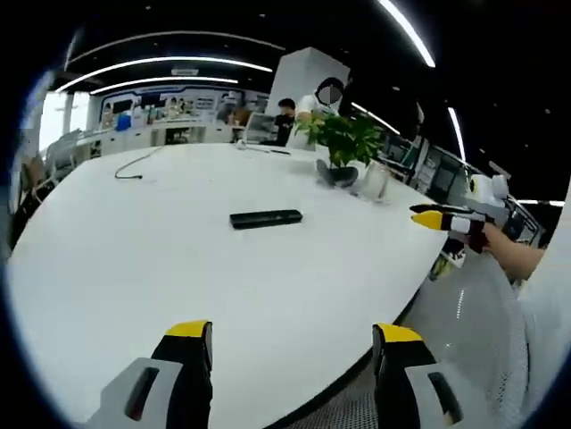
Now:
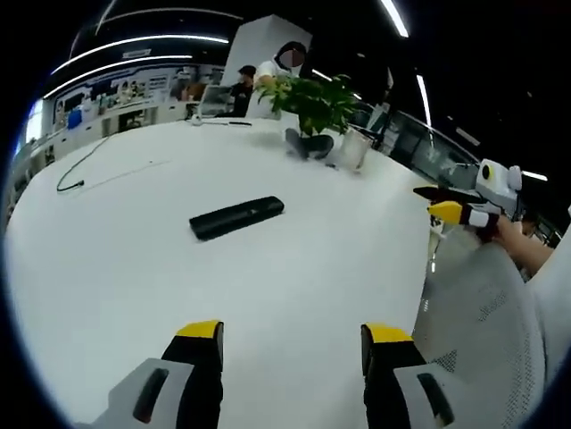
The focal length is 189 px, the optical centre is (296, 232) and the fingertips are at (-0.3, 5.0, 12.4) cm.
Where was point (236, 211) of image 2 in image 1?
[266, 215]
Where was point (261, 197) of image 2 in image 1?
[286, 210]
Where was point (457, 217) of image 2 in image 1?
[438, 223]
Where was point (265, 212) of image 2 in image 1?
[287, 219]
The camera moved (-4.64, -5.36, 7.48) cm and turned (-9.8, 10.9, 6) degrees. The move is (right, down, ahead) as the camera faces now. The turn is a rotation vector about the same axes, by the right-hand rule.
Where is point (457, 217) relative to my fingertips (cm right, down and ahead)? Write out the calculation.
Match in image 1: (438, 223)
Lens distortion: too large to triangulate
Depth by eye ≈ 18.3 cm
Right of the camera ≈ 21.2 cm
Down from the camera ≈ -2.0 cm
From the fingertips = (right, down, depth) − fingertips = (21.2, -2.0, 18.3) − (-0.3, 5.0, 12.4) = (21.5, -7.0, 5.9) cm
Would the fingertips close on that exact spot? no
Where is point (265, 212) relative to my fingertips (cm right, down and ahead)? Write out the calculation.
Match in image 1: (287, 219)
Lens distortion: small
With the camera's turn undone = (287, 219) rotated by (9.8, -10.9, -6) degrees = (246, 188)
Disparity in y = 188 − 212 = -24 px
Pixels from centre = 188 − 232 = -44 px
Depth = (focal length × move down − pixels from centre × move ahead) / disparity = (189 × (-5.36) − (-44) × 7.48) / (-24) = (-1013.04 − (-329.12)) / (-24) = -683.92 / (-24) = 28.5 cm
Right of the camera ≈ -4.8 cm
Down from the camera ≈ -3.1 cm
From the fingertips = (right, down, depth) − fingertips = (-4.8, -3.1, 28.5) − (-0.3, 5.0, 12.4) = (-4.5, -8.1, 16.1) cm
Would the fingertips close on that exact spot? no
